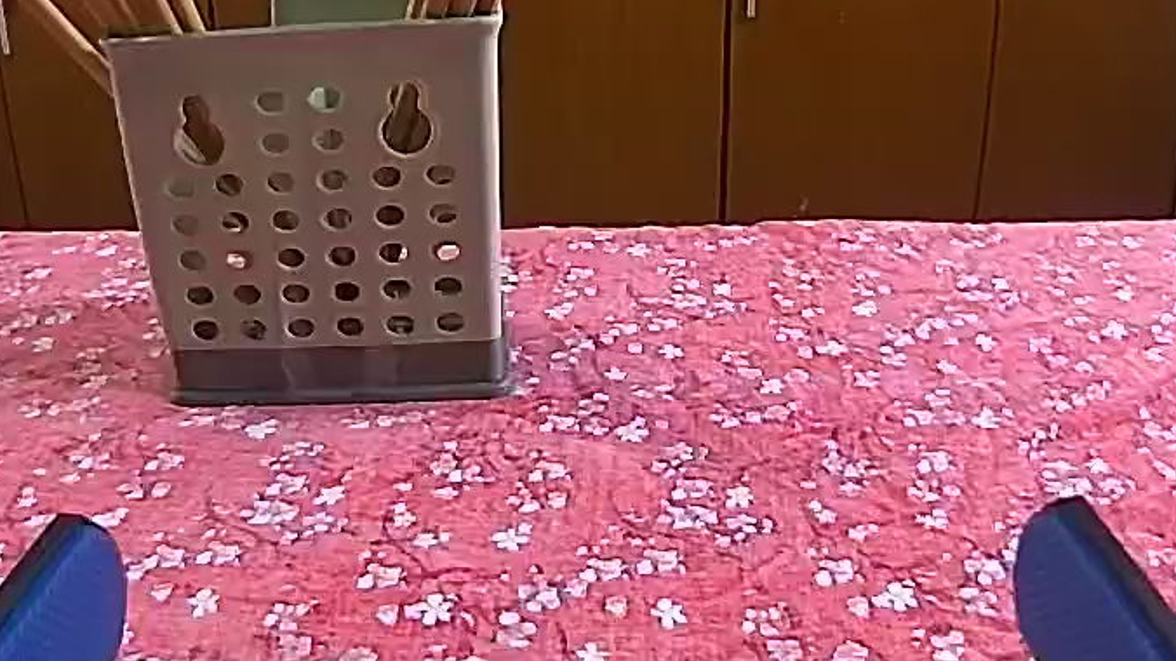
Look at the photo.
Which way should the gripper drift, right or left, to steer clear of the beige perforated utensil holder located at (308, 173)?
Right

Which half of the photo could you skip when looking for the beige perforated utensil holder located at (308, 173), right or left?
Right

